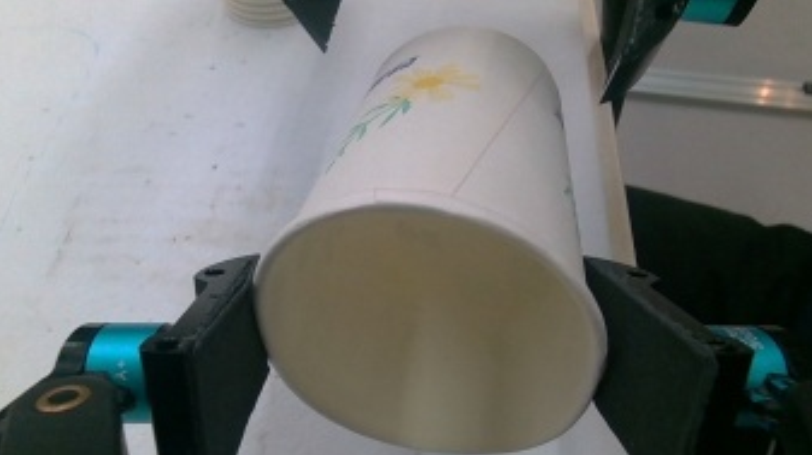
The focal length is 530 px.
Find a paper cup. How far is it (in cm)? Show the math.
Position in the image: (432, 326)
Endpoints: (256, 283), (573, 221)
Apparent size = √((573 − 256)² + (283 − 221)²) = 323 px
Physical size ≈ 5.3 cm
Depth = focal length × physical size ÷ apparent size = 530 × 5.3 ÷ 323 = 8.7 cm
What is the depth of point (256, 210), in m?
0.261
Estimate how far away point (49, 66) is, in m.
0.329
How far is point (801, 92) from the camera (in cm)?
99.6
